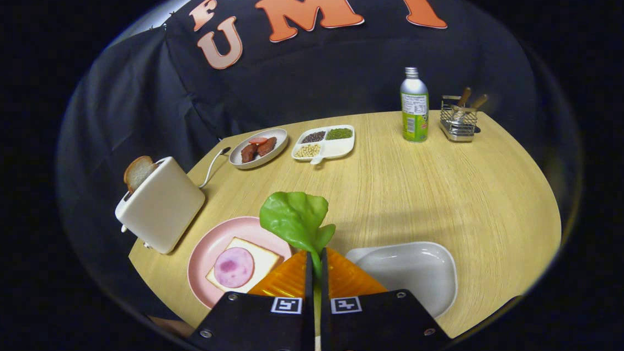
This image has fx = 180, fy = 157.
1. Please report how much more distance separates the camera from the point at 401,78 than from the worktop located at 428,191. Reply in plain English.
0.216 m more distance.
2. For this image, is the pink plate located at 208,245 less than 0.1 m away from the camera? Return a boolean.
False
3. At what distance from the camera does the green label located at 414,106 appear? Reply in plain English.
Close to 0.294 m.
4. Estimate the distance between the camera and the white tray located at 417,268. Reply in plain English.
I'd say 0.162 m.
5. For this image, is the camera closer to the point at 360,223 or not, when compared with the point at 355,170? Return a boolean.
True
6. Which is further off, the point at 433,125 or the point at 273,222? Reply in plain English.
The point at 433,125 is further.
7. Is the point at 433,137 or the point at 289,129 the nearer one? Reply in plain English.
The point at 433,137 is closest.
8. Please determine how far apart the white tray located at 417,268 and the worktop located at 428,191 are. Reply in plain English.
It comes to 0.156 m.
